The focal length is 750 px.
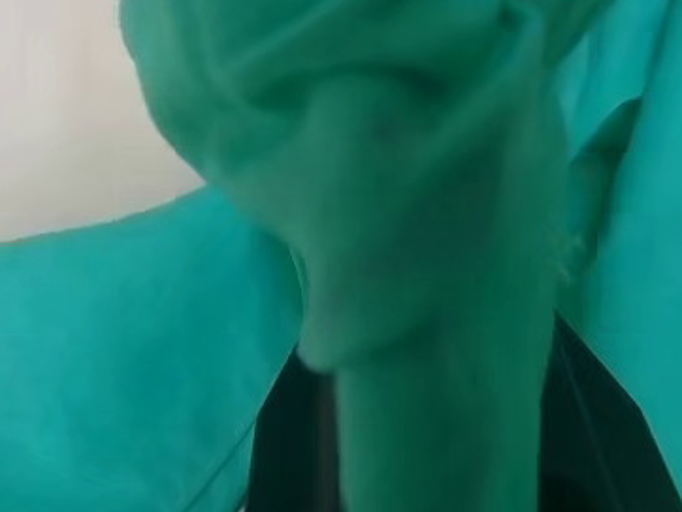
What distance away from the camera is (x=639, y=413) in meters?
0.071

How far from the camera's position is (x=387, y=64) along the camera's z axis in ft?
0.214

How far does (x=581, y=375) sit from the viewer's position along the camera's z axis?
71mm

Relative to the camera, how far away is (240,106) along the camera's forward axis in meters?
0.069

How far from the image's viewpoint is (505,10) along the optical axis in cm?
7.1

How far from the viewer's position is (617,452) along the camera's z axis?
67mm

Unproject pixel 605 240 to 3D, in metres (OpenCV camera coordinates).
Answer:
(0.042, -0.003, 0.116)

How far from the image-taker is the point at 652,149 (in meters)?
0.115

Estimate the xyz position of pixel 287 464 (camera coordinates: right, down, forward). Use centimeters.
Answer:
(-0.5, 1.8, 6.6)

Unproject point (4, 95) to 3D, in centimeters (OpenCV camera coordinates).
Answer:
(-10.0, -4.8, 21.9)

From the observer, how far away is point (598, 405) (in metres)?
0.069

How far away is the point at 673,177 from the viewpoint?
11.5 cm
